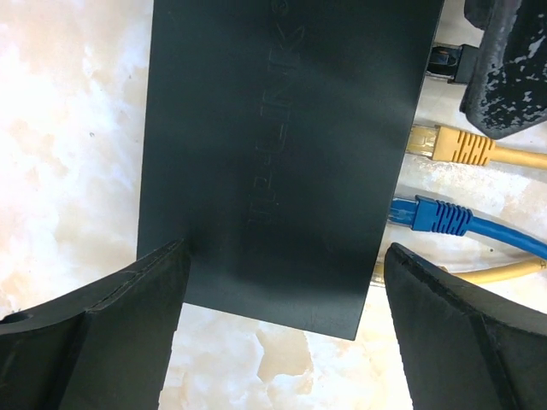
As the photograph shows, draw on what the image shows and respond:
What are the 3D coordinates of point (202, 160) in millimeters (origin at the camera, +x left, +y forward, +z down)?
(27, 145, -17)

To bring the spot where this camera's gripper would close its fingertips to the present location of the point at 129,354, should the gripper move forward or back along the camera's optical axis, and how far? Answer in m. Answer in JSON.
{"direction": "back", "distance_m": 0.052}

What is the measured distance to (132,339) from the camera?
99mm

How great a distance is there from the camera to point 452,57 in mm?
130

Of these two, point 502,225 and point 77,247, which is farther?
point 77,247

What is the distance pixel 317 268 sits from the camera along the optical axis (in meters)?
0.149

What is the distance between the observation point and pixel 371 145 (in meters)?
0.134

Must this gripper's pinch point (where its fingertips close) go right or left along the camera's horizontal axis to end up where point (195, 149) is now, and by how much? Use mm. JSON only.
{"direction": "left", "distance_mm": 34}

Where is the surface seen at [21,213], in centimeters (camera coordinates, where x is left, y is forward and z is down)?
(13.1, 19.4, 0.5)

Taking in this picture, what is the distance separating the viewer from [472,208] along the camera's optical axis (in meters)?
0.158

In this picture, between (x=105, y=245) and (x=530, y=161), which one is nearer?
(x=530, y=161)

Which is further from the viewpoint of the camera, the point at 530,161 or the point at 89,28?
the point at 89,28

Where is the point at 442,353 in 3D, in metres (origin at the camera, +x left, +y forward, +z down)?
(-0.042, 0.091, 0.037)

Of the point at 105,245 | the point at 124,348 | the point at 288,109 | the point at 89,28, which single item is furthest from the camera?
the point at 105,245

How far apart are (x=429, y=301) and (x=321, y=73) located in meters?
0.083

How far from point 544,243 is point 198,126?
0.509ft

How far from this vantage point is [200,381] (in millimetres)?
205

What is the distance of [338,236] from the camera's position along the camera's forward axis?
0.144 meters

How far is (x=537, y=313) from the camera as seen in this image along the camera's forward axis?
79mm

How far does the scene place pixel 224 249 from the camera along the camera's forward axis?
153 mm

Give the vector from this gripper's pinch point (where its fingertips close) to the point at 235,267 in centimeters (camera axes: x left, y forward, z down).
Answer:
(2.0, 0.5, 0.7)

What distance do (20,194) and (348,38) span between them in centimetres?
17.7

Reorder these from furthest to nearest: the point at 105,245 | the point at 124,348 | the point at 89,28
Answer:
the point at 105,245 → the point at 89,28 → the point at 124,348

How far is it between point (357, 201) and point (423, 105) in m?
0.051

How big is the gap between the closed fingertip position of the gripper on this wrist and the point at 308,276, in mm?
14

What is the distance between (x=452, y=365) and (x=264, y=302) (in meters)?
0.085

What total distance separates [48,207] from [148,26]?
0.342ft
